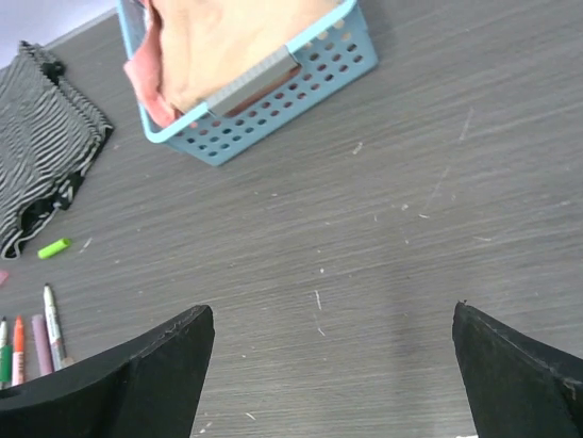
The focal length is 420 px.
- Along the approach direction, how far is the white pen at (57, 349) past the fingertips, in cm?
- 13.7 cm.
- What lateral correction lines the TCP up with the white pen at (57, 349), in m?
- 0.304 m left.
